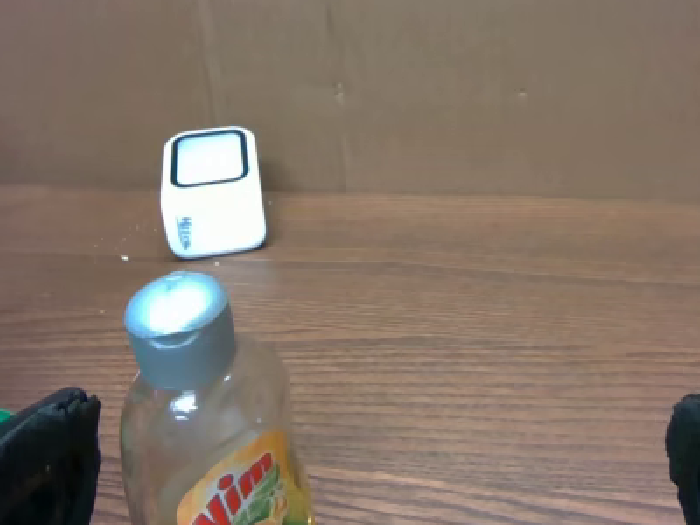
Is the bottle at column 214, row 475 at a distance of more than 0.2 metres from the gripper's fingertips, in a straight line? True or false?
=> False
What depth direction, closer to the camera or farther from it, takes the white barcode scanner at column 214, row 216 to the bottle at column 214, row 475?
=> Closer
To be horizontally centred in the wrist-camera photo, does the white barcode scanner at column 214, row 216 need to move right or left?
=> Right
